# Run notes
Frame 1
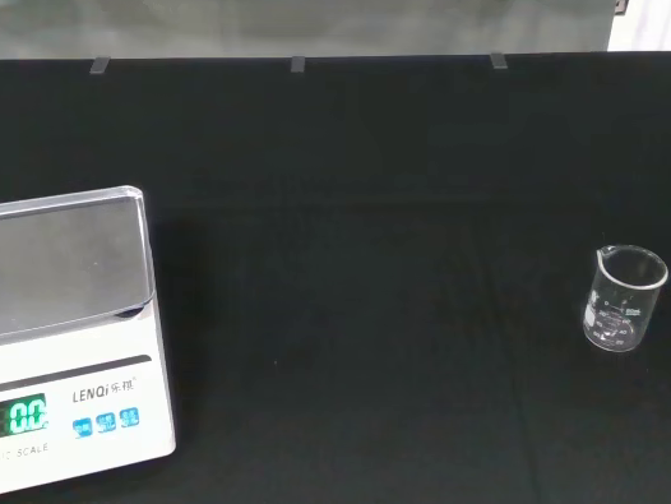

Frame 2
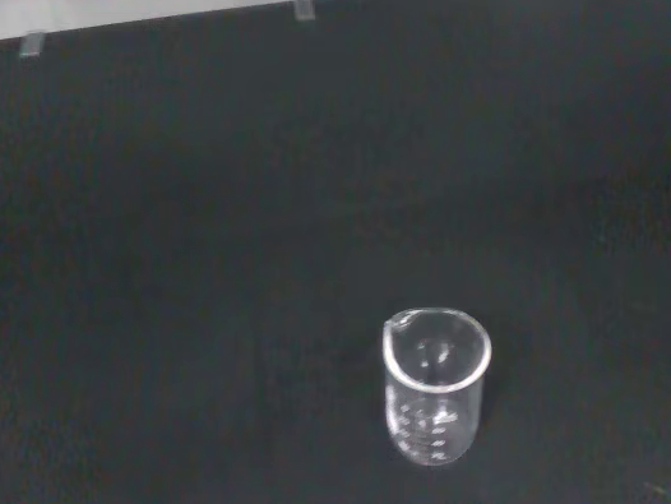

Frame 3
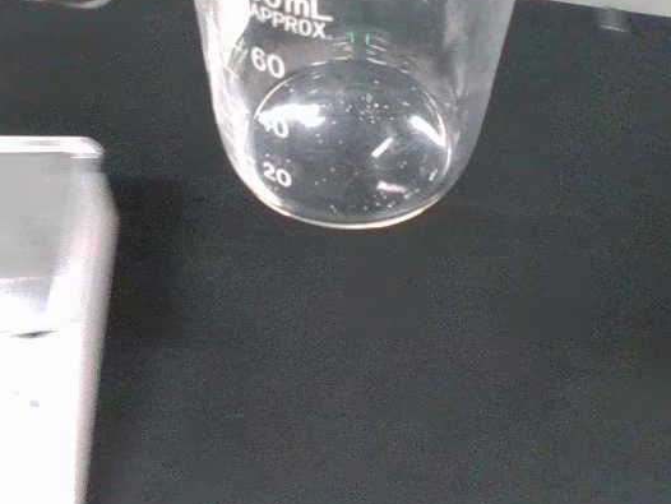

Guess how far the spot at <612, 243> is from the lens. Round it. About 24 inches.
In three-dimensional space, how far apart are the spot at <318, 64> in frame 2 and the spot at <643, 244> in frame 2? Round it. About 14 inches.
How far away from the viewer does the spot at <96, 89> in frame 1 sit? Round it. About 40 inches.
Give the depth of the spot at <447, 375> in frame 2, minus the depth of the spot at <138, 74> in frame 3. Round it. -11 inches.
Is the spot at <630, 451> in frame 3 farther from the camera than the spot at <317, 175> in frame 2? No.
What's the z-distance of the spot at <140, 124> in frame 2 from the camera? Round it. About 27 inches.
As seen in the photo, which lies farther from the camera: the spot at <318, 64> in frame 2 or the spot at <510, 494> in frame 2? The spot at <318, 64> in frame 2.
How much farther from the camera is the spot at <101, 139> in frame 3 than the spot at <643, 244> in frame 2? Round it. 4 inches.
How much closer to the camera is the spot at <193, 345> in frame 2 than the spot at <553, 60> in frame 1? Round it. 21 inches.
